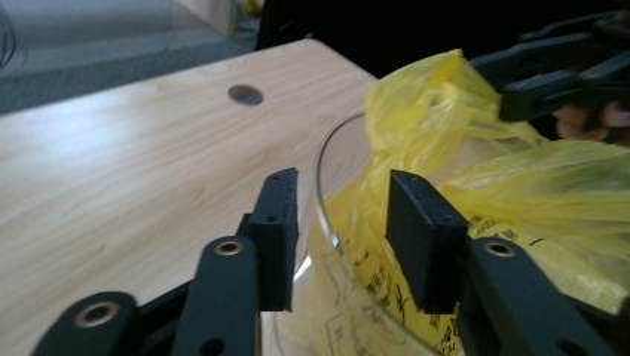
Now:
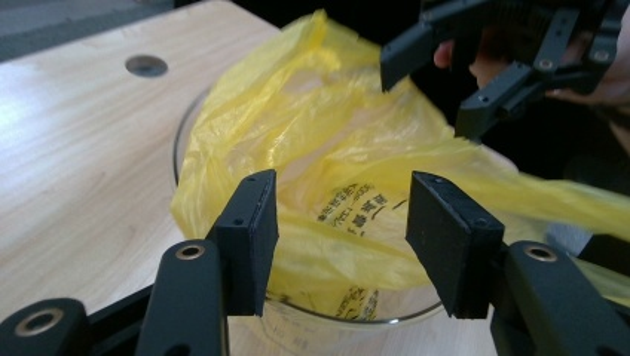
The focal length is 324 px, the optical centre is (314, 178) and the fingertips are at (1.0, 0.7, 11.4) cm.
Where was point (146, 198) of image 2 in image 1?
[238, 217]
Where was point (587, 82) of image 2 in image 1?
out of view
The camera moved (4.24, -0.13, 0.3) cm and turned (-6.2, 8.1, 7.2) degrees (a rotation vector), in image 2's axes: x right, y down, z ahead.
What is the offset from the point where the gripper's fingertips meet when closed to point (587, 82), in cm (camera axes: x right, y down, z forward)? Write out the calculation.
Match in image 1: out of view, so can't triangulate
Depth by eye ≈ 15.4 cm
Right of the camera = (x - centre x) · depth / focal length = (587 - 314) · 15.4 / 324 = 13.0 cm
Down from the camera = (y - centre y) · depth / focal length = (82 - 178) · 15.4 / 324 = -4.6 cm
Offset = (right, down, depth) - fingertips = (13.0, -4.6, 15.4) - (1.0, 0.7, 11.4) = (12.0, -5.3, 4.0) cm
Between the fingers? no
